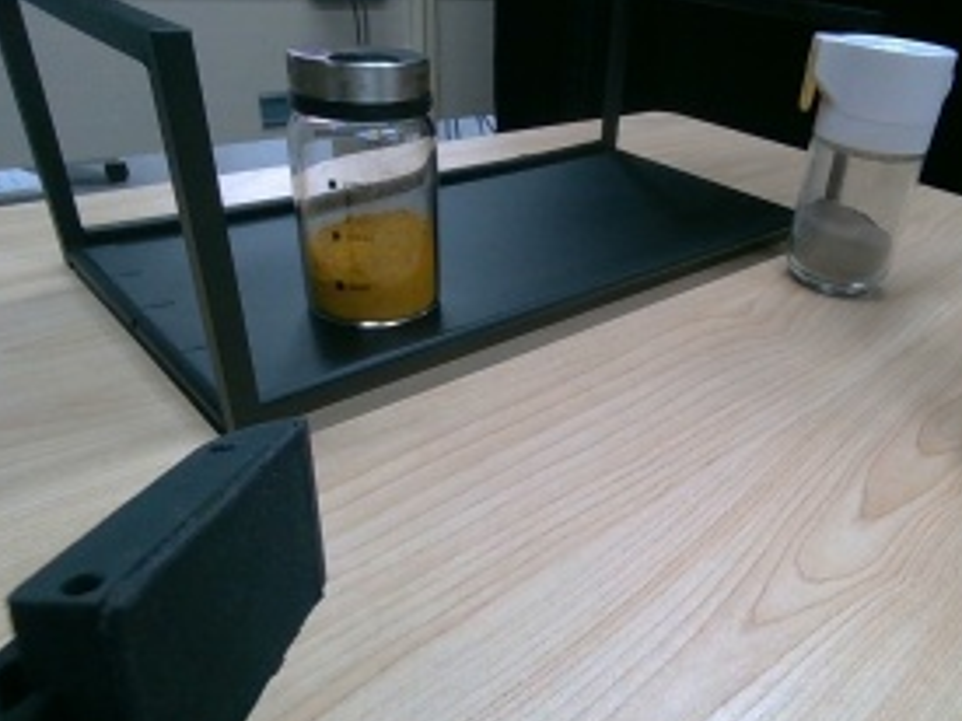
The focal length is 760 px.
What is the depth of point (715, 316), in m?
0.392
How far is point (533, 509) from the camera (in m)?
0.254
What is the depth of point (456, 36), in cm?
171.1
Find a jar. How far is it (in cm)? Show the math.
Position in the image: (362, 131)
Edges: (296, 188), (436, 184)
Apparent span = √((436 − 296)² + (188 − 184)²) = 140 px
True span ≈ 5.6 cm
Distance from the camera = focal length × true span / apparent span = 760 × 5.6 / 140 = 30.4 cm
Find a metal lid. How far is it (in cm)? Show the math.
Position in the image: (365, 75)
Edges: (288, 77), (428, 77)
Apparent span = 428 − 288 = 140 px
True span ≈ 5.1 cm
Distance from the camera = focal length × true span / apparent span = 760 × 5.1 / 140 = 27.7 cm
